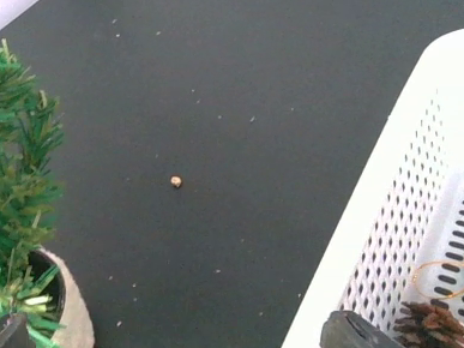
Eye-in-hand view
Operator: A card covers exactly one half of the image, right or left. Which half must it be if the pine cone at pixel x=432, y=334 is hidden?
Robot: right
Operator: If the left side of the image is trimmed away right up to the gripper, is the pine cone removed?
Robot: no
